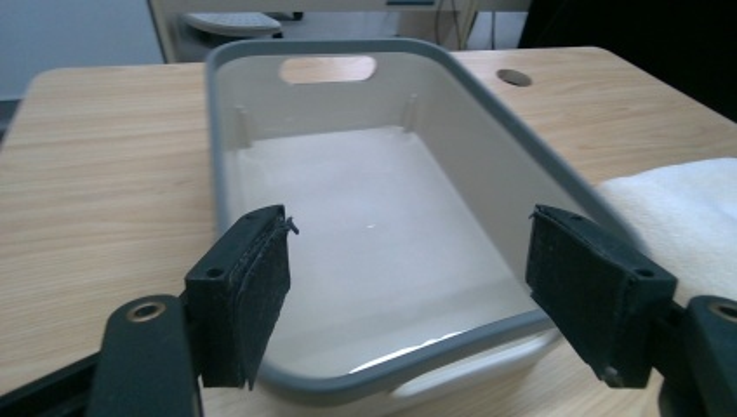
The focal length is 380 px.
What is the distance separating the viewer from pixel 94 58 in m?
1.137

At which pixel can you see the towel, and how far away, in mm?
(687,209), 257 mm

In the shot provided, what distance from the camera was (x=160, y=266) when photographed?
245mm

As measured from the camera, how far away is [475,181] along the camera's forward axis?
0.299m

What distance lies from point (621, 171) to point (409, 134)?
222 millimetres

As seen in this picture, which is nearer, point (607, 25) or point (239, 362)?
point (239, 362)

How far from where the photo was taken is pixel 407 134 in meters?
0.376

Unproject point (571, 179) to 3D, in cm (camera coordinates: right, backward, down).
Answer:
(11.7, -21.8, -1.7)

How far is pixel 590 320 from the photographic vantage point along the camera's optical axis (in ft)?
0.251

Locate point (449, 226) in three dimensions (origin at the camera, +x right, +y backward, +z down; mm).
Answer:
(63, -297, 14)

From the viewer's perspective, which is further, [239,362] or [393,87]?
[393,87]

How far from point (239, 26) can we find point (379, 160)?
1616mm

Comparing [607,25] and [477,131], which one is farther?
[607,25]

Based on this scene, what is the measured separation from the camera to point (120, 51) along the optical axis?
116.3 centimetres

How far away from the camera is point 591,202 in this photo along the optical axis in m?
0.206

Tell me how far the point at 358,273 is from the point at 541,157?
140 mm

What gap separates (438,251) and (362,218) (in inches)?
2.49

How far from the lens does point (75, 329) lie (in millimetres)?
211
